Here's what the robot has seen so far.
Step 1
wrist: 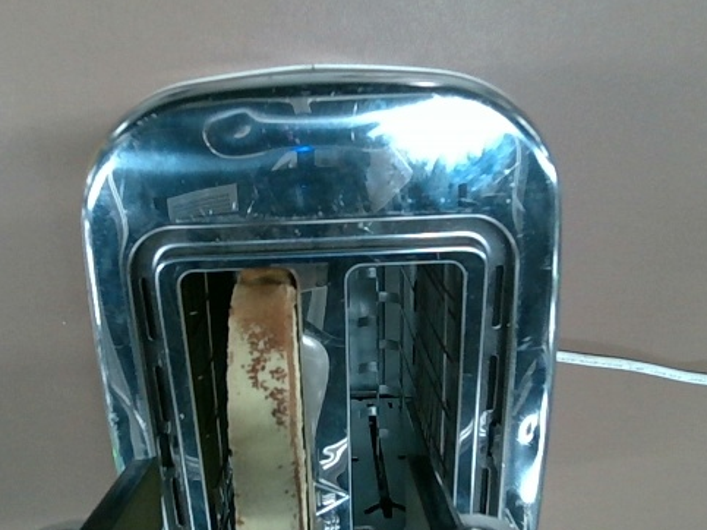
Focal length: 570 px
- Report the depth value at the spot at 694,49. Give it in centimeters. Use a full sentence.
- Seen from the camera, the spot at 694,49 lies at a depth of 33.5 centimeters.
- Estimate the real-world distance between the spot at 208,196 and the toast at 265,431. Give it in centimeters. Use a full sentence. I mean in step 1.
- Measured point to point, the spot at 208,196 and the toast at 265,431 are 6.9 centimeters apart.
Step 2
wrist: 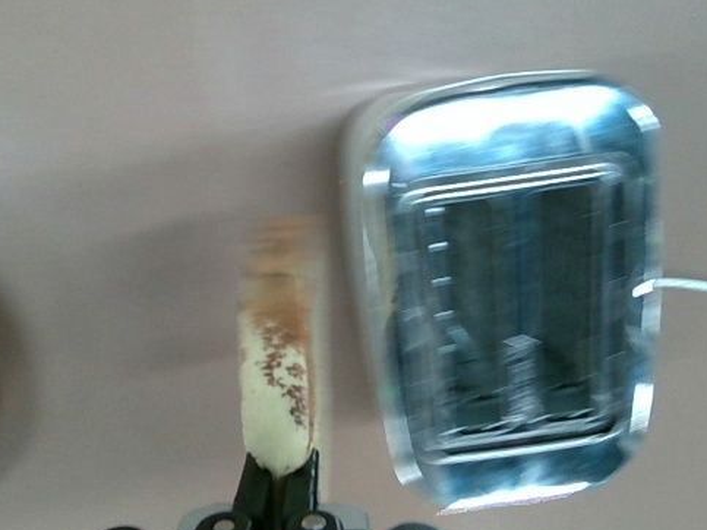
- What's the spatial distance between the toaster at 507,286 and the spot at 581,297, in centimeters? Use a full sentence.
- The Euclidean distance from the toaster at 507,286 to the spot at 581,297 measures 4.9 centimeters.
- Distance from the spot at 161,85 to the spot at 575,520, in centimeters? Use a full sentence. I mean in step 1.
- The vector from the spot at 575,520 to the spot at 161,85 has a length of 42.4 centimeters.
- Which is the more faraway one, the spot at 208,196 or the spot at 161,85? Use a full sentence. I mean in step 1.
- Of the two, the spot at 208,196 and the spot at 161,85, the farther is the spot at 161,85.
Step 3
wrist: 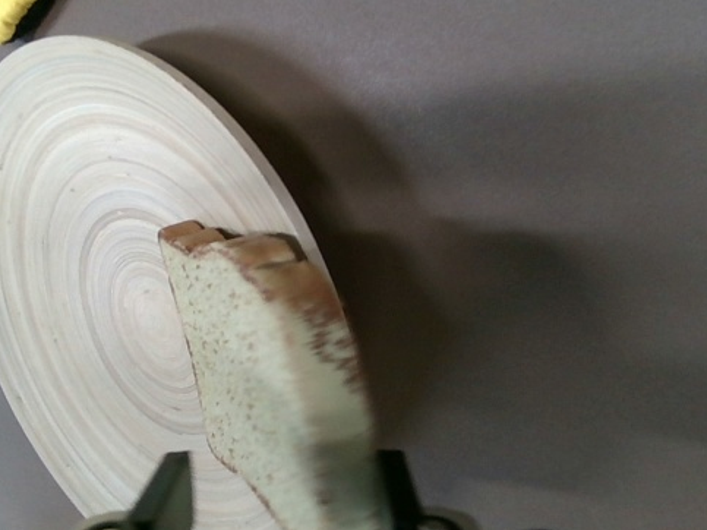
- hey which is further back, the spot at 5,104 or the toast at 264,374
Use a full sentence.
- Measured from the camera, the farther of the spot at 5,104 and the toast at 264,374 is the spot at 5,104.
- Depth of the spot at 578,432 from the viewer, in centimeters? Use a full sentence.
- The z-distance from the camera to the spot at 578,432 is 21.4 centimeters.
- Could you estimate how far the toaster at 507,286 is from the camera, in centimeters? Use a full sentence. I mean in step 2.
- The camera sees the toaster at 507,286 at a depth of 31.7 centimeters.
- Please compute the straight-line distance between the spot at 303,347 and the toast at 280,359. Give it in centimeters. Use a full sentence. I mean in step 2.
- The Euclidean distance from the spot at 303,347 to the toast at 280,359 measures 0.7 centimeters.
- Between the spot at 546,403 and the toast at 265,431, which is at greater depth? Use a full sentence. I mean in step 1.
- Between the spot at 546,403 and the toast at 265,431, the object deeper in the scene is the spot at 546,403.
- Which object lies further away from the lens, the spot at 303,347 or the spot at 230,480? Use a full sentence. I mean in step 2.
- Ranking the spot at 303,347 and the spot at 230,480 by depth, the farther comes out as the spot at 230,480.
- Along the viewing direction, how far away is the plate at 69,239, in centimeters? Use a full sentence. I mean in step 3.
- The distance from the camera to the plate at 69,239 comes out to 31.9 centimeters.
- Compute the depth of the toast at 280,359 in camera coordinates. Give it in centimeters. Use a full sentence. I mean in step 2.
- The z-distance from the camera to the toast at 280,359 is 14.6 centimeters.
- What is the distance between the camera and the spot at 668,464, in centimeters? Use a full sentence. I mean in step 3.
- The picture puts the spot at 668,464 at a depth of 20.0 centimeters.
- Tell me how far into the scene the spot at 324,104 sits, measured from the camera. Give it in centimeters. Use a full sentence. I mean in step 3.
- Looking through the camera, the spot at 324,104 is about 23.1 centimeters away.
